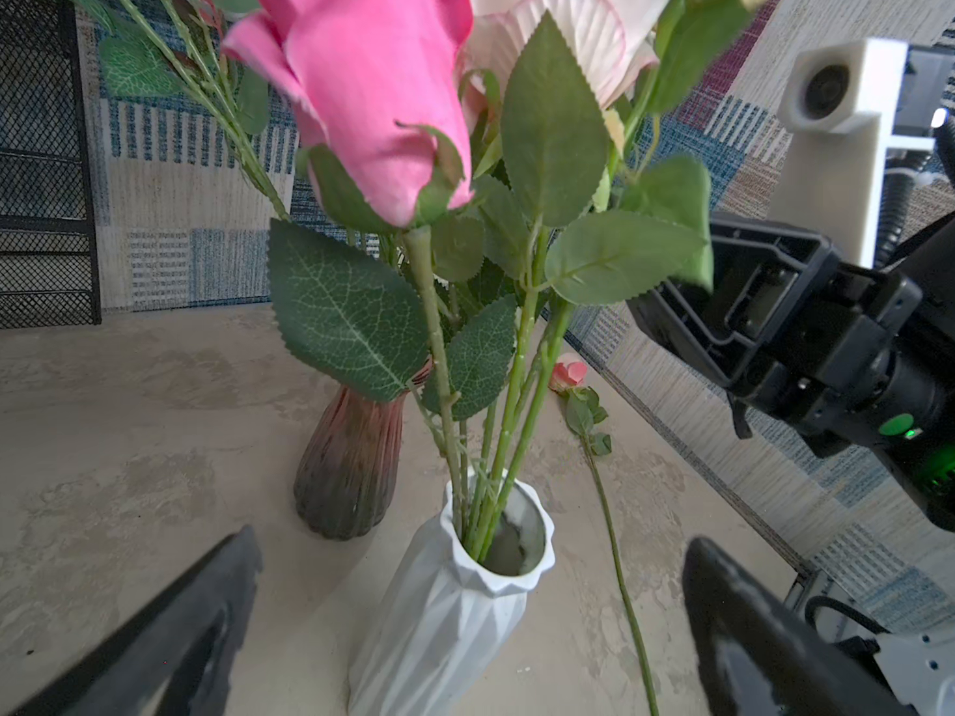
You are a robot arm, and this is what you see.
the white vase at (x=453, y=608) target offset from the gripper tips ... left: 0.007 metres, down: 0.157 metres, forward: 0.085 metres
the rose at (x=353, y=36) target offset from the gripper tips ... left: 0.020 metres, up: 0.094 metres, forward: 0.030 metres
